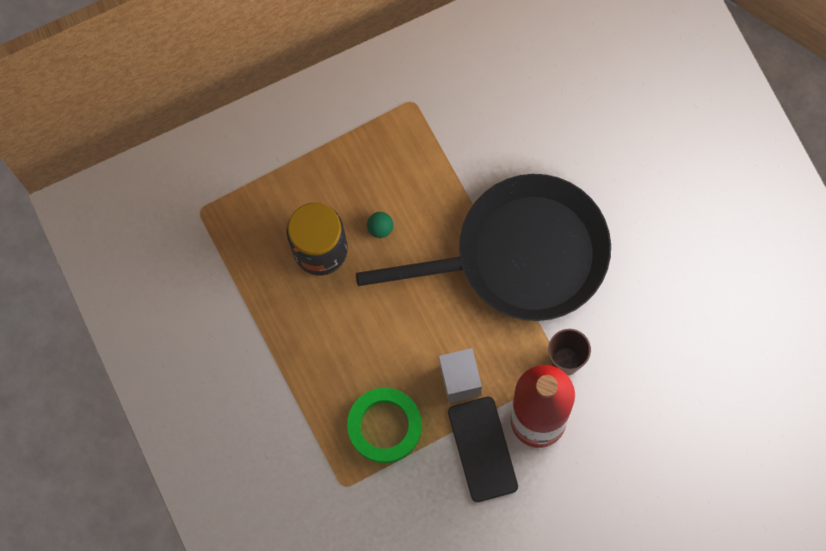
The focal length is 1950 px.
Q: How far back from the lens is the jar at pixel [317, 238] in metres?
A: 2.99 m
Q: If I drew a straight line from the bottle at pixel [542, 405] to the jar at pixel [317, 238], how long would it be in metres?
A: 0.46 m
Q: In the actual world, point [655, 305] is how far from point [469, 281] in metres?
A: 0.30 m
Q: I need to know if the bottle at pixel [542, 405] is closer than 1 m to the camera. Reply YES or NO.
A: NO
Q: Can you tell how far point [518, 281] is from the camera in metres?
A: 3.11 m
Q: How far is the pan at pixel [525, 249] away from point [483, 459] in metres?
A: 0.34 m
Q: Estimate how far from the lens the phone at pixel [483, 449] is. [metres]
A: 3.04 m
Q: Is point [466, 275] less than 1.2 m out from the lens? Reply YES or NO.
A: NO
